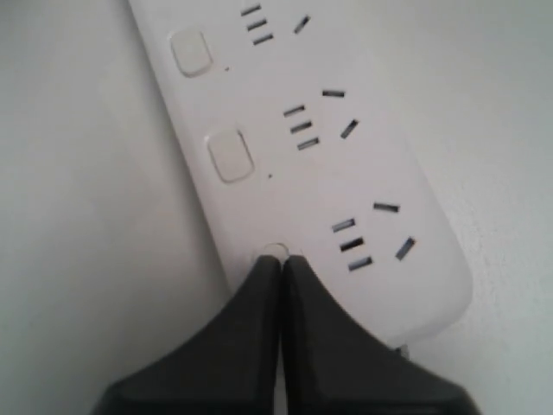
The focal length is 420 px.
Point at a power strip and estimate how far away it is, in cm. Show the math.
Location: (304, 169)
Edges: (200, 196), (397, 126)
Apparent size = √((397 - 200)² + (196 - 126)²) = 209 px
True size ≈ 6.9 cm
Depth = focal length × true size / apparent size = 420 × 6.9 / 209 = 13.9 cm
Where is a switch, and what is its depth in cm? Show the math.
Location: (191, 51)
Edges: (176, 57), (207, 47)
Apparent size = √((207 - 176)² + (57 - 47)²) = 33 px
True size ≈ 1.2 cm
Depth = focal length × true size / apparent size = 420 × 1.2 / 33 = 15.3 cm
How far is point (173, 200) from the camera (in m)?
0.171
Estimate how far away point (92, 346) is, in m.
0.163
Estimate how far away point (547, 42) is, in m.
0.165
